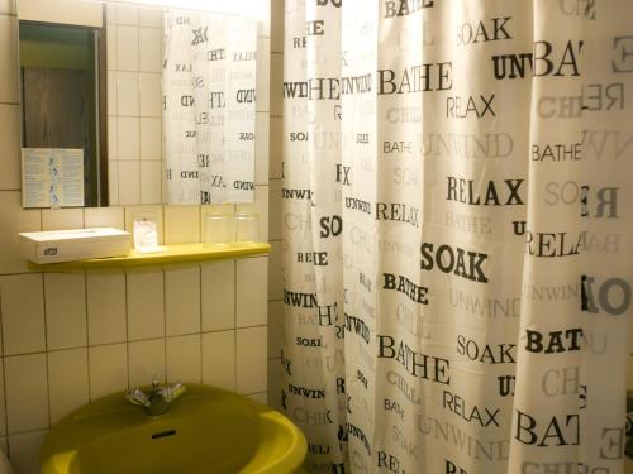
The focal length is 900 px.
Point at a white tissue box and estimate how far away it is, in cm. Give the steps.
Pixel: (74, 244)
Endpoints: (22, 247), (129, 242)
Apparent size = sqrt((129 - 22)**2 + (247 - 242)**2) = 107 px
Actual size ~ 21.5 cm
Depth = focal length * actual size / apparent size = 900 * 21.5 / 107 = 180.8 cm
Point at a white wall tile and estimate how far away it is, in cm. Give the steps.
Pixel: (65, 310)
Endpoints: (65, 273), (66, 348)
Apparent size = sqrt((66 - 65)**2 + (348 - 273)**2) = 75 px
Actual size ~ 15.8 cm
Depth = focal length * actual size / apparent size = 900 * 15.8 / 75 = 189.6 cm
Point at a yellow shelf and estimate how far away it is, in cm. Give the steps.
Pixel: (161, 258)
Endpoints: (32, 268), (270, 248)
Apparent size = sqrt((270 - 32)**2 + (268 - 248)**2) = 239 px
Actual size ~ 51.1 cm
Depth = focal length * actual size / apparent size = 900 * 51.1 / 239 = 192.4 cm
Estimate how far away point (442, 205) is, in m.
1.727
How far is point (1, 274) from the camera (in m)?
1.855
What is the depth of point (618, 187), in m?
1.506
